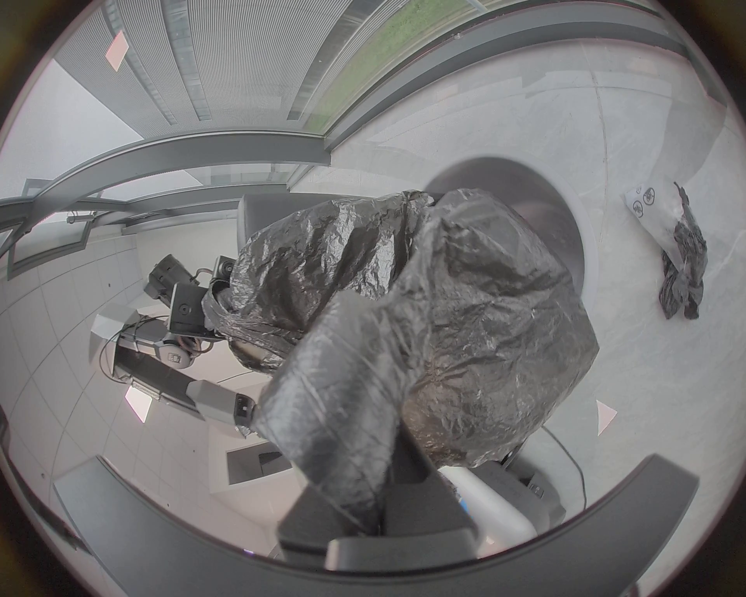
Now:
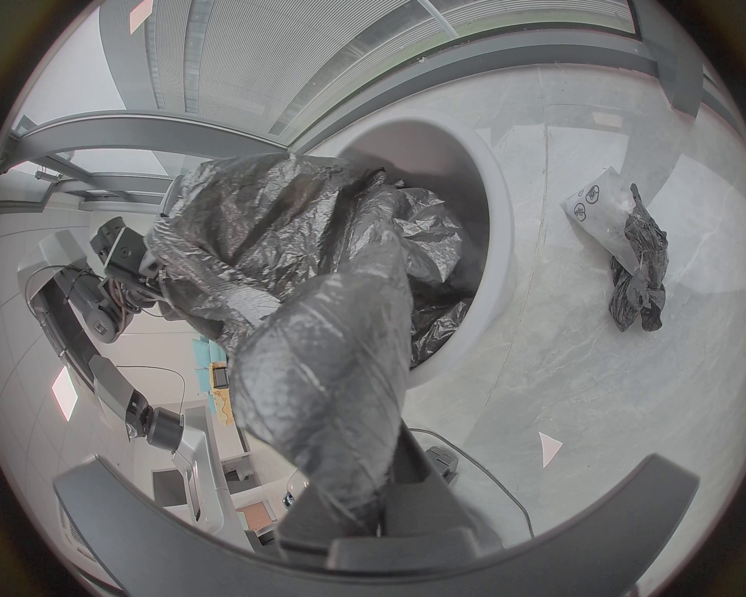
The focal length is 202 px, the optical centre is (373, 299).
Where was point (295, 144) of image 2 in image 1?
[331, 132]
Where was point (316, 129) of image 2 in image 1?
[352, 115]
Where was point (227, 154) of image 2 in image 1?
[266, 156]
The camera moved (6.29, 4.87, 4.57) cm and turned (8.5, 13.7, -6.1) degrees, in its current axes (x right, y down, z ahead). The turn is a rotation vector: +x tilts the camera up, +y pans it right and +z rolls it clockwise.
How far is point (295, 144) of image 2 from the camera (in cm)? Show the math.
Same point in image 1: (331, 132)
Lens distortion: too large to triangulate
Depth ≈ 83.1 cm
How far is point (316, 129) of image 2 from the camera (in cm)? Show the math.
Same point in image 1: (352, 115)
Lens distortion: too large to triangulate
Depth ≈ 66.3 cm
